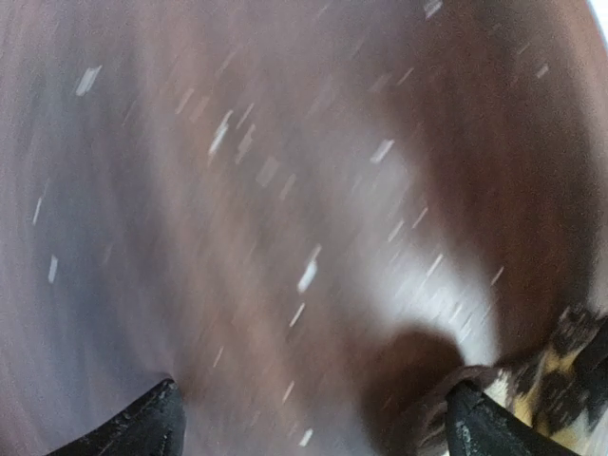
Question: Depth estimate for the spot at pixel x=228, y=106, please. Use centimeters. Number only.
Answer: 8.9

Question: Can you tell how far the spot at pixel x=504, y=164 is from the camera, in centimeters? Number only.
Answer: 9.9

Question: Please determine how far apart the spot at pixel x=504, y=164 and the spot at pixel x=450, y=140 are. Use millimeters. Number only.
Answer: 25

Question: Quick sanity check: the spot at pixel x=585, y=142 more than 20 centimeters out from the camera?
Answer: nope

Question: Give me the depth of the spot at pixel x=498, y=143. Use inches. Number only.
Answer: 3.9

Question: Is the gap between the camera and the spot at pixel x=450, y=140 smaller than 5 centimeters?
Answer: nope

